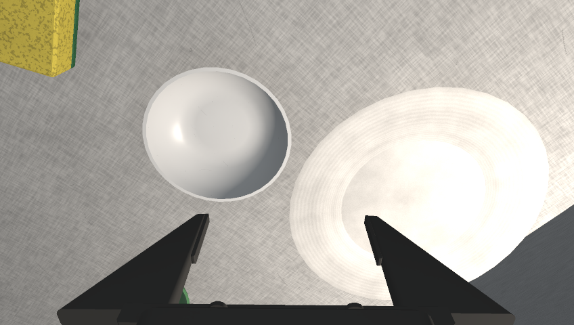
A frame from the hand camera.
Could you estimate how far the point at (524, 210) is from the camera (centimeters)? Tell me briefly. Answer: Maybe 37.7 cm.
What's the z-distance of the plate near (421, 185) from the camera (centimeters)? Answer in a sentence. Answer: It's 36.9 cm away.
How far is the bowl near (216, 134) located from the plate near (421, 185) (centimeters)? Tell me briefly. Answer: Estimated: 21.3 cm.
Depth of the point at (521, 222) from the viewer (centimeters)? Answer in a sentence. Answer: It's roughly 38.5 cm from the lens.
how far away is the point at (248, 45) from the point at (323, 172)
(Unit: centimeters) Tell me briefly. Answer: 13.7 cm or so.
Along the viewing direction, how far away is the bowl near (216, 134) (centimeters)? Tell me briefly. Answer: Looks like 33.4 cm.
